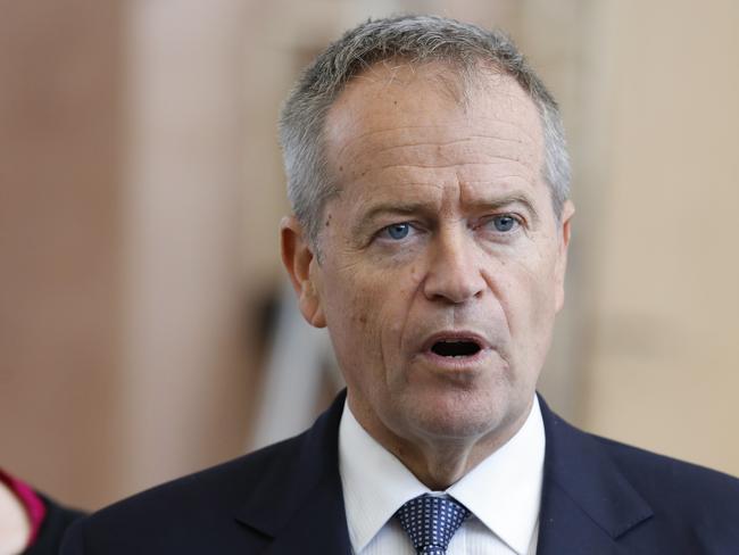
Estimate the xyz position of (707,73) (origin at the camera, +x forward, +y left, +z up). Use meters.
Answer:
(15.22, -1.46, 0.88)

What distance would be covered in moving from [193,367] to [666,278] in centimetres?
210

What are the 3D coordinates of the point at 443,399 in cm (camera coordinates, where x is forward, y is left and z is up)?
(645, -14, -22)

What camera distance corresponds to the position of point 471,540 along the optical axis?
6605 millimetres

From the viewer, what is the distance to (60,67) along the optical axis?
14.8 m

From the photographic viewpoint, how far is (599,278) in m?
15.6

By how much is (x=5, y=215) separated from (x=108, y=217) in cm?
44

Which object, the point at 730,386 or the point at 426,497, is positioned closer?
the point at 426,497

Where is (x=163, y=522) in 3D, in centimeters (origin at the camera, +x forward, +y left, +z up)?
(701, 41, -49)

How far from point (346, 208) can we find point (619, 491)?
76 cm

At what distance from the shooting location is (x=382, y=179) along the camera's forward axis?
6.64 metres

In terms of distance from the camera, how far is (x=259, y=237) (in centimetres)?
1580

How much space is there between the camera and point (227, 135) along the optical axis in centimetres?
1542

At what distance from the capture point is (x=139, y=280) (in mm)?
15125

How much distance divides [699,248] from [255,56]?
2.13m

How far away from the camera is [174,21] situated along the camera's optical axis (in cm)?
1513

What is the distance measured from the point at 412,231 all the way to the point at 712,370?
8.65 m

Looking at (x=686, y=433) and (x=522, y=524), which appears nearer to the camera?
(x=522, y=524)

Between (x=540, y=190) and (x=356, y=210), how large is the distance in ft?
1.19

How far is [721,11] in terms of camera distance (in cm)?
1523
